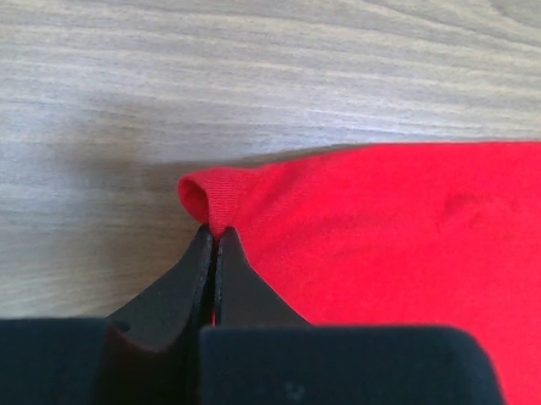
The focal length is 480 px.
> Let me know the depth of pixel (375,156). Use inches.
9.4
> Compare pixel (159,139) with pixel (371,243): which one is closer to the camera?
pixel (159,139)
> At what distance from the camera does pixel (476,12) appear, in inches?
10.2
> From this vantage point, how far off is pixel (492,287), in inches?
10.7
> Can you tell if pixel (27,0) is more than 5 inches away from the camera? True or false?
true
